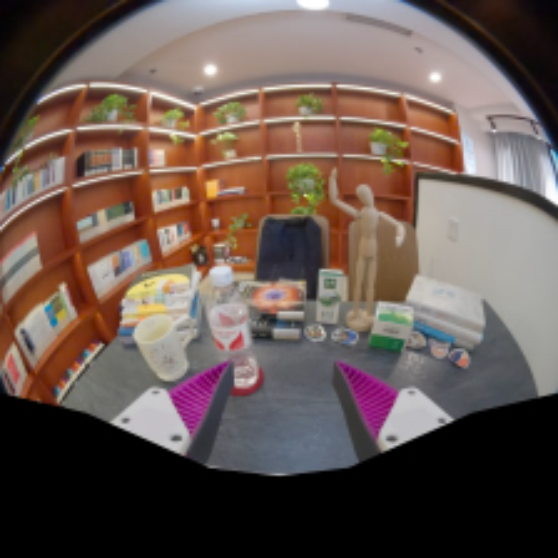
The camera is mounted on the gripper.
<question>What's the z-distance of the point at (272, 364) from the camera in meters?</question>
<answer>0.41 m</answer>
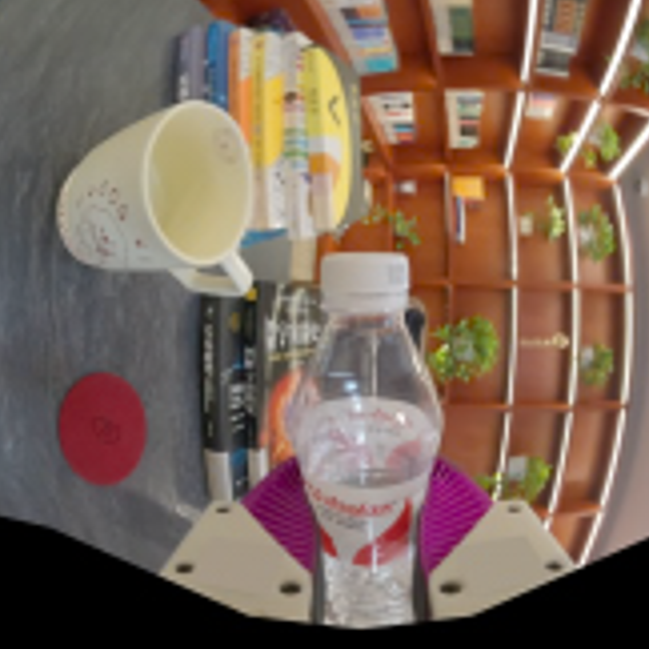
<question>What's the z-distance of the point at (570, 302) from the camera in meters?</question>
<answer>1.82 m</answer>
